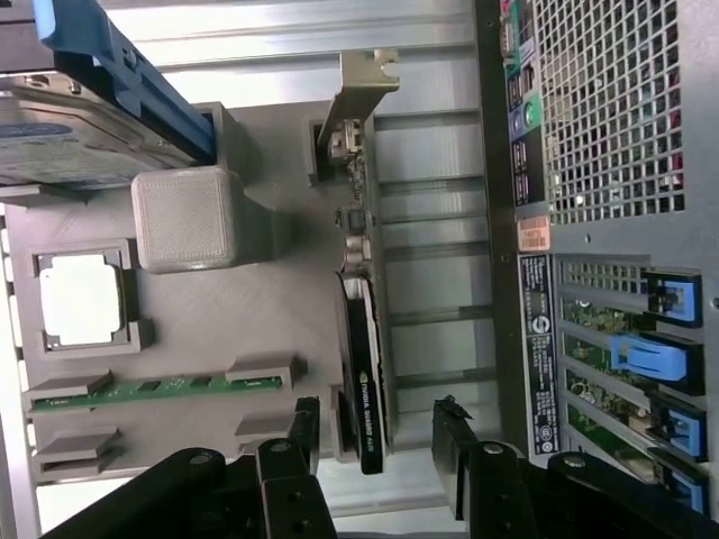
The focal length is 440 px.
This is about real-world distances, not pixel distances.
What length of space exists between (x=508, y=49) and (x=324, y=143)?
0.11m

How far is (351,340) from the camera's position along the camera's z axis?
0.19 m

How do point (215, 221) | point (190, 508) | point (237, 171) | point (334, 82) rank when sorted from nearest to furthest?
point (190, 508), point (215, 221), point (237, 171), point (334, 82)

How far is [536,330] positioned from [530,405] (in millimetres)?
45

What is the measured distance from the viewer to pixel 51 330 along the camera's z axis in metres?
0.24

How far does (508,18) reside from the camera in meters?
0.24

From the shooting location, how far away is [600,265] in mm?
183

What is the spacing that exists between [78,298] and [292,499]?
0.721 ft

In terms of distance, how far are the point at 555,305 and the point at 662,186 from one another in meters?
0.13

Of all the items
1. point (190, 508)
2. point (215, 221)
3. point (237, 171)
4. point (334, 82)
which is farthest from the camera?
point (334, 82)

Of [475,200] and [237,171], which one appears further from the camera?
[475,200]

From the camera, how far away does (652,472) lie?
15.8 centimetres

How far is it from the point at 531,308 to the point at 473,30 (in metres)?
0.17

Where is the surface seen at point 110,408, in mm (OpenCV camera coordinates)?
(-148, 80, 262)

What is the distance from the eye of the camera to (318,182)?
26.4cm

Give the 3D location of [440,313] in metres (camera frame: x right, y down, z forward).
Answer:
(0.051, 0.024, 0.275)

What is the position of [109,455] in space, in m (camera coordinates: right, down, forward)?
(-0.144, 0.105, 0.253)

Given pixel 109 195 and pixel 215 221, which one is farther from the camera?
pixel 109 195

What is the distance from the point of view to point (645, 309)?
0.15 metres

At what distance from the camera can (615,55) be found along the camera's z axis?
0.16 m

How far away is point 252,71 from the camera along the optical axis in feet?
0.86

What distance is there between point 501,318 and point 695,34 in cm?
16.7

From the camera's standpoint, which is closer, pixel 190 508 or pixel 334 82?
pixel 190 508
